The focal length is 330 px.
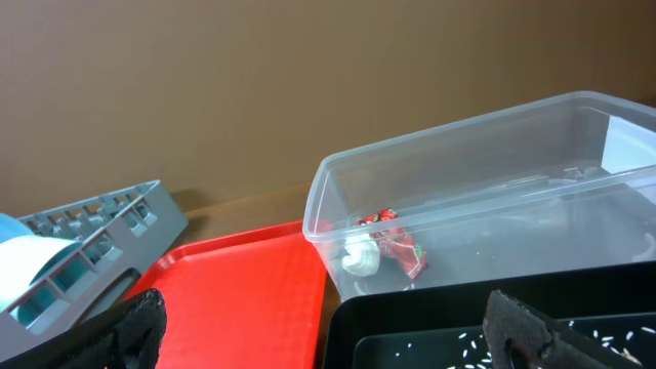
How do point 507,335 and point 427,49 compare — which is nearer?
point 507,335

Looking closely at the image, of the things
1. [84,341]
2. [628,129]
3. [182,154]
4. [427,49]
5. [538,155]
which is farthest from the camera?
[182,154]

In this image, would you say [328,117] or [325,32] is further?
[328,117]

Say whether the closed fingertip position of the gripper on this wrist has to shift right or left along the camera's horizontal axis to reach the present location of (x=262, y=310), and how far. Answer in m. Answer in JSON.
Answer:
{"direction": "left", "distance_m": 0.069}

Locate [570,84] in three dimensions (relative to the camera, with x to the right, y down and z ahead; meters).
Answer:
(0.384, -0.155, 0.515)

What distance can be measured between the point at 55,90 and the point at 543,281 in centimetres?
80.8

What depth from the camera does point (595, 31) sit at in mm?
478

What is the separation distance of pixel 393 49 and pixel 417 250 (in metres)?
0.361

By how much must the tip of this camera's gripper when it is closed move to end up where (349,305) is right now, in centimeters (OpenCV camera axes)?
(2.1, 7.0, 18.9)

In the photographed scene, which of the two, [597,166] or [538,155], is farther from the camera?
[538,155]

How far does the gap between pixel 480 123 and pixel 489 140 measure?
0.026 metres

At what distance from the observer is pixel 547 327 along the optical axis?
7.0 centimetres

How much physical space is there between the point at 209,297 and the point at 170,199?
10.99 inches

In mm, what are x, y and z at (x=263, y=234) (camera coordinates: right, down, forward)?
(-92, 76, 500)

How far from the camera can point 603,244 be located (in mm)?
253

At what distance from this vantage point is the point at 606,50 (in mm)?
488

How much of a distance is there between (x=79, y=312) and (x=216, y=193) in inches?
12.36

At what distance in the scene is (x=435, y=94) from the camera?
543mm

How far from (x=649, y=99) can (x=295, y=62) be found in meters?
0.551

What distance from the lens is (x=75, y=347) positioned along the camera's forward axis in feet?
0.203

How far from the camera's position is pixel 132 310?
7.9 cm

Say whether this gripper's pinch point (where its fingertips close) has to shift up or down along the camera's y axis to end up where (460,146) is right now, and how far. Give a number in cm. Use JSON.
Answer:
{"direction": "up", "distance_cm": 8.0}

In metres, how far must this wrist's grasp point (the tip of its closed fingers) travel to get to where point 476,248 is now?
0.207

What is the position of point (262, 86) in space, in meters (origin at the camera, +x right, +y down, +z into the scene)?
(-0.106, -0.166, 0.570)

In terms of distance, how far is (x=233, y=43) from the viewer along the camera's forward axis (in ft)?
1.782

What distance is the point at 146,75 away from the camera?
1.923 feet

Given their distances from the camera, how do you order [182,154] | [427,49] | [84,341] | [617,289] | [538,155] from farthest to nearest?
[182,154] → [427,49] → [538,155] → [617,289] → [84,341]
